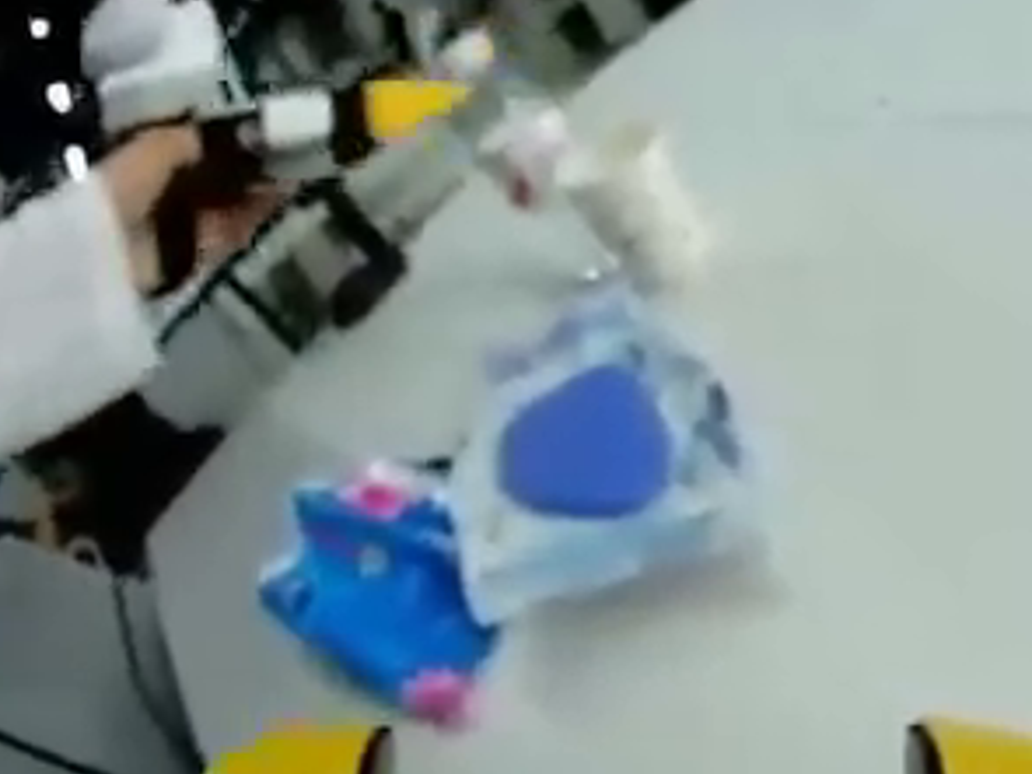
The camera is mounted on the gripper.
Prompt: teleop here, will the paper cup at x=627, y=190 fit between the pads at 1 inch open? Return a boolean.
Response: false

